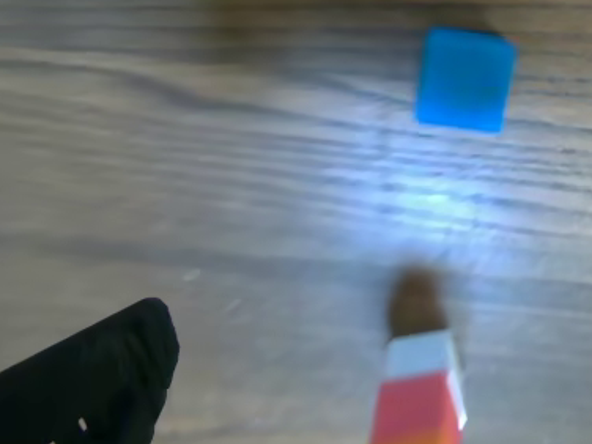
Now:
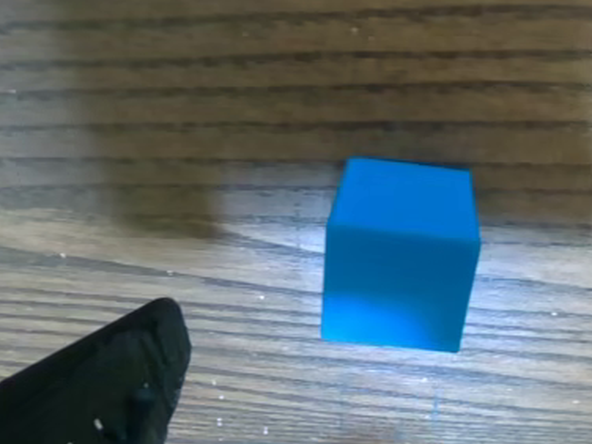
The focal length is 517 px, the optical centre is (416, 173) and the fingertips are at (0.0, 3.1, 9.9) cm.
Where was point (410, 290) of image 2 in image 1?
[471, 87]
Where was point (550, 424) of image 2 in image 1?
[557, 248]
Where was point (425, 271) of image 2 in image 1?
[481, 74]
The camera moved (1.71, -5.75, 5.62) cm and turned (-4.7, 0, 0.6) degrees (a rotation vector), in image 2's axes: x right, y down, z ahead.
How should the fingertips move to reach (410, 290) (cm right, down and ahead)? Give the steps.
Match in image 1: (471, 87)
Lens distortion: small
Without the rotation = (471, 87) rotated by (4.7, 0, -0.6) degrees = (471, 42)
Parallax in y = 42 - 290 = -248 px
Pixels from centre = 42 - 173 = -131 px
Depth = (focal length * move down - pixels from centre * move ahead) / parallax = (517 * (-5.75) - (-131) * 5.62) / (-248) = (-2972.75 - (-736.22)) / (-248) = -2236.53 / (-248) = 9.0 cm
Right of the camera = (x - centre x) * depth / focal length = (410 - 416) * 9.0 / 517 = -0.1 cm
Down from the camera = (y - centre y) * depth / focal length = (290 - 173) * 9.0 / 517 = 2.0 cm
Offset = (right, down, depth) - fingertips = (-0.1, 2.0, 9.0) - (0.0, 3.1, 9.9) = (-0.1, -1.1, -0.9) cm
Between the fingers? maybe
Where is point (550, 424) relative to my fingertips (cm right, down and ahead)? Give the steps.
Match in image 1: (557, 248)
Lens distortion: small
Without the rotation = (557, 248) rotated by (4.7, 0, -0.6) degrees = (556, 204)
Parallax in y = 204 - 424 = -220 px
Pixels from centre = 204 - 173 = 31 px
Depth = (focal length * move down - pixels from centre * move ahead) / parallax = (517 * (-5.75) - 31 * 5.62) / (-220) = (-2972.75 - 174.22) / (-220) = -3146.97 / (-220) = 14.3 cm
Right of the camera = (x - centre x) * depth / focal length = (550 - 416) * 14.3 / 517 = 3.7 cm
Down from the camera = (y - centre y) * depth / focal length = (424 - 173) * 14.3 / 517 = 6.9 cm
Offset = (right, down, depth) - fingertips = (3.7, 6.9, 14.3) - (0.0, 3.1, 9.9) = (3.7, 3.8, 4.4) cm
Between the fingers? no
